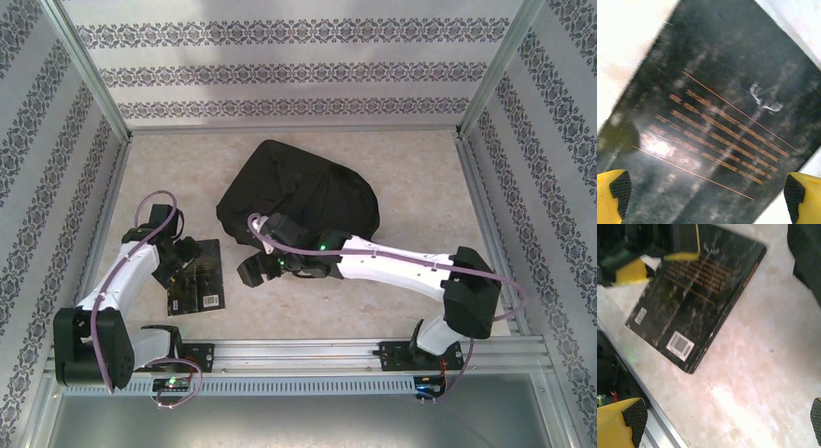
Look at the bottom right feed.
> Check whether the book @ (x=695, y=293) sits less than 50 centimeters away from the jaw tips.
yes
